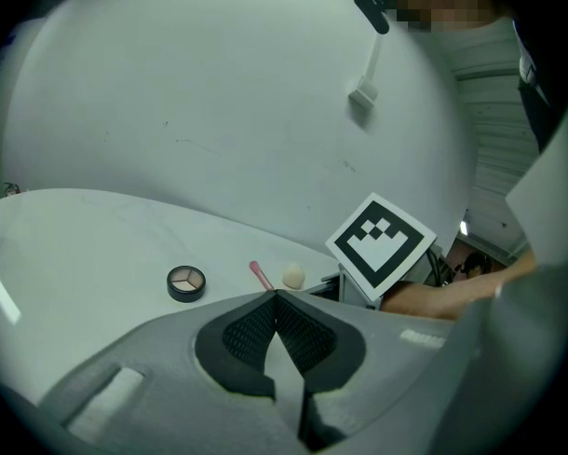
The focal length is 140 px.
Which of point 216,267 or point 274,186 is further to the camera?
point 274,186

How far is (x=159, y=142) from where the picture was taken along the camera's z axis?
0.283 metres

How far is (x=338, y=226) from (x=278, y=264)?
0.313m

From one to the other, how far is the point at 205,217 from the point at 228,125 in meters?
0.269

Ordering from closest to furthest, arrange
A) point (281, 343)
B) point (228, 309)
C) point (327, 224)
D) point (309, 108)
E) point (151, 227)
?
point (228, 309)
point (281, 343)
point (151, 227)
point (309, 108)
point (327, 224)

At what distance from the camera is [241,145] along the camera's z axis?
0.350 m

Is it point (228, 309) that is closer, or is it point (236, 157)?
point (228, 309)

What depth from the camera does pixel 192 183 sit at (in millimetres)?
353

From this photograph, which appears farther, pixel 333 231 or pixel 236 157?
pixel 333 231

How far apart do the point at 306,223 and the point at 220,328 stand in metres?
0.448

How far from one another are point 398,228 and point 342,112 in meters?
0.476

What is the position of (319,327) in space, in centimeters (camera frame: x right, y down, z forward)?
(1.8, 5.1, 6.3)

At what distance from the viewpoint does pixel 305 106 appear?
1.113 feet

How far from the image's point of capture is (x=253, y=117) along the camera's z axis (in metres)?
0.326

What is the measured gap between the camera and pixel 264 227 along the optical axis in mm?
455

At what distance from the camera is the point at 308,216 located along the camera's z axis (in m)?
0.477

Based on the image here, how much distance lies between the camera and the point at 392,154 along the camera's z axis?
1.512 ft

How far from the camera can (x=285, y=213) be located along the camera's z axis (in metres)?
0.455

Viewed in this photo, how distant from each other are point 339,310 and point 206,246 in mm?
262

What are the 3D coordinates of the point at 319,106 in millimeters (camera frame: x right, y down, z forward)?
(114, -373, 346)

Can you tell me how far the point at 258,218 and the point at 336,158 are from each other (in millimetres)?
327

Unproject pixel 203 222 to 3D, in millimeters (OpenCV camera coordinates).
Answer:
(-209, -12, 334)

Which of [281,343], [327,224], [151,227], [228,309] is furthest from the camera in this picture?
[327,224]
